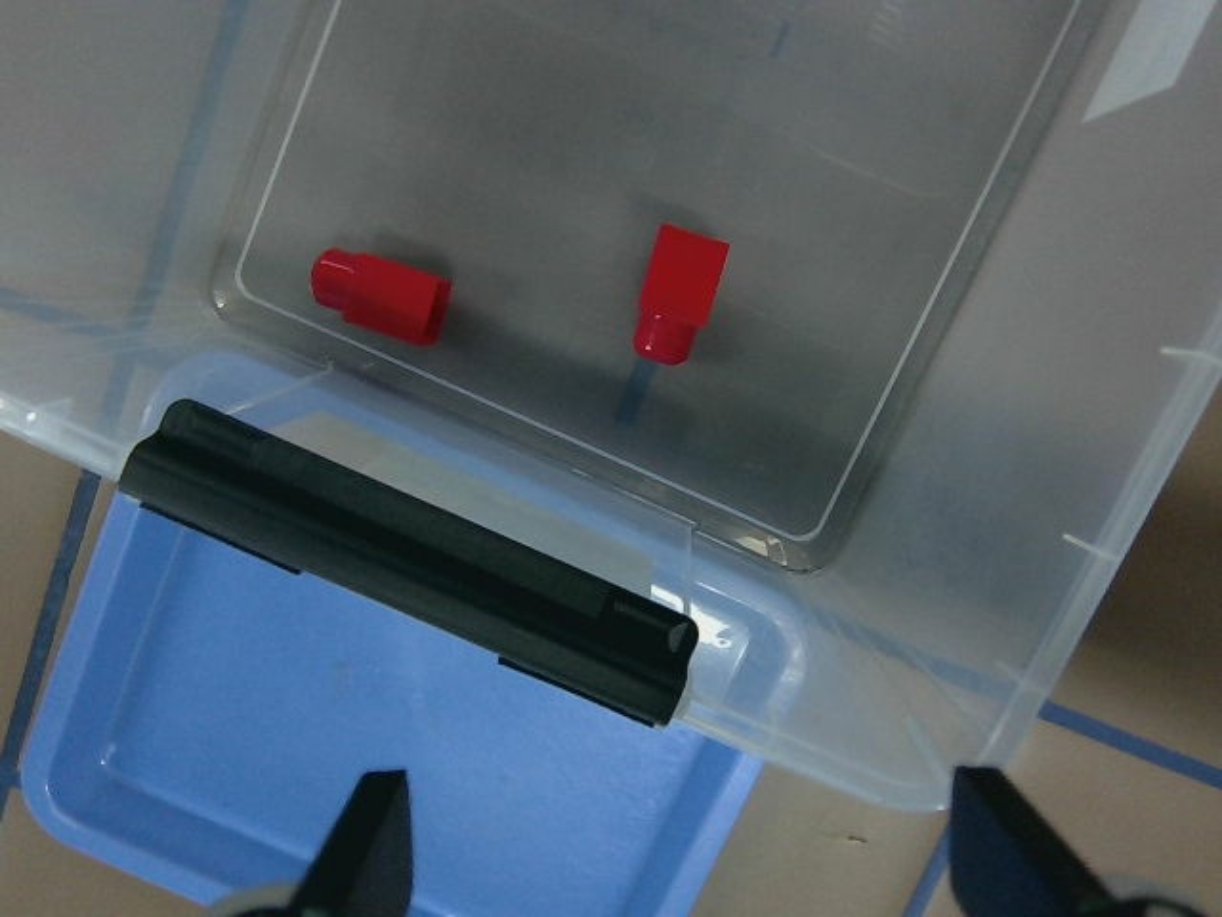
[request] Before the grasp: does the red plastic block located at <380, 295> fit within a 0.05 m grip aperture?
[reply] yes
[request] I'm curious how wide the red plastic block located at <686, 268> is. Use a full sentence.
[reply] A gripper closing on the red plastic block located at <686, 268> needs an opening of about 0.030 m.
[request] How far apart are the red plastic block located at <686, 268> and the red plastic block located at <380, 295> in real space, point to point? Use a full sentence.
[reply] The red plastic block located at <380, 295> lies at a distance from the red plastic block located at <686, 268> of about 0.136 m.
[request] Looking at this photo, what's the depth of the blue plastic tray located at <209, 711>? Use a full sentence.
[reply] From the lens, the blue plastic tray located at <209, 711> is about 0.460 m away.
